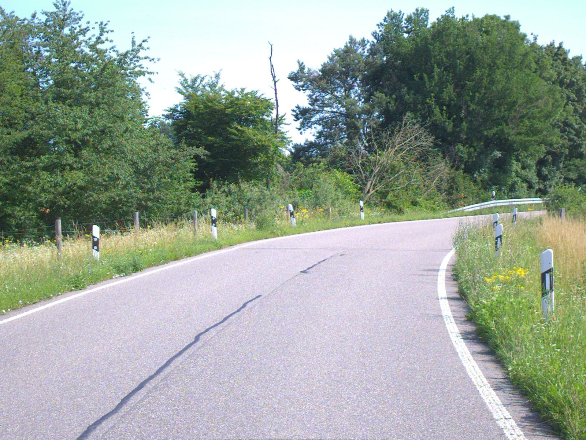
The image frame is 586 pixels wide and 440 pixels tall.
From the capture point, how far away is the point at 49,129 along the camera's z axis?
5051cm

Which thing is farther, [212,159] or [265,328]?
[212,159]

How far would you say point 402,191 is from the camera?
72.0 meters

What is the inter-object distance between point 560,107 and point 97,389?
72122 mm

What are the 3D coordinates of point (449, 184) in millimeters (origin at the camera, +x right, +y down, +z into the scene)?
(9309, -2106, 74715)

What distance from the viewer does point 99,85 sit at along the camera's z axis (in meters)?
51.9

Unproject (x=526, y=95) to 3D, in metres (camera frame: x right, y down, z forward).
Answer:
(14.19, -7.49, 76.38)

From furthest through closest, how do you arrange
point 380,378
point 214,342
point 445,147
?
point 445,147 → point 214,342 → point 380,378

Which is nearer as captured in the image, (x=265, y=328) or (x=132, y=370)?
(x=132, y=370)

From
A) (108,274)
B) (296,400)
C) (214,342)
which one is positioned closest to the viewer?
(296,400)

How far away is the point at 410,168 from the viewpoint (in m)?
69.5

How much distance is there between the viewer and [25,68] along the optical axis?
52.0 metres

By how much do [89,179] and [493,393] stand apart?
40817mm

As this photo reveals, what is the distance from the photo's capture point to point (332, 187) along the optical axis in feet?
193

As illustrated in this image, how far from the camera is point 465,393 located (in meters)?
9.87

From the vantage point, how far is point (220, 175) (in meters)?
61.1

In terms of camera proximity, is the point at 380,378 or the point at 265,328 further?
the point at 265,328

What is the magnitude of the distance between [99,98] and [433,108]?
30.1m

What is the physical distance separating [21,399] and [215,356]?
2.66 m

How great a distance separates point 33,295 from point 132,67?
1479 inches

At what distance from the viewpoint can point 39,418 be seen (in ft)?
28.5

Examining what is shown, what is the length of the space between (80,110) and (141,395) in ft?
131

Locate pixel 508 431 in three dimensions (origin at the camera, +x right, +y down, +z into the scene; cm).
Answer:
(142, 139, 830)
